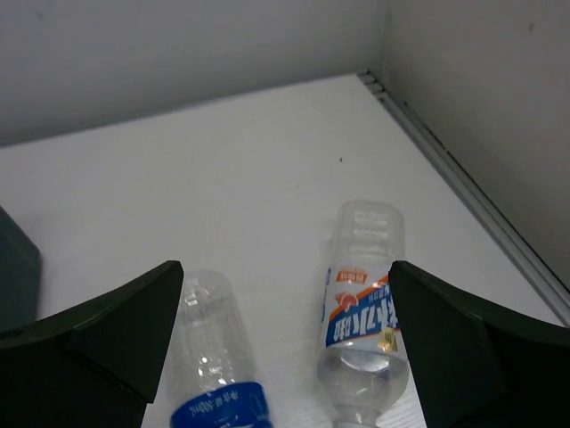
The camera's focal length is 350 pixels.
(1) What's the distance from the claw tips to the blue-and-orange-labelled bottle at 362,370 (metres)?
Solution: 0.122
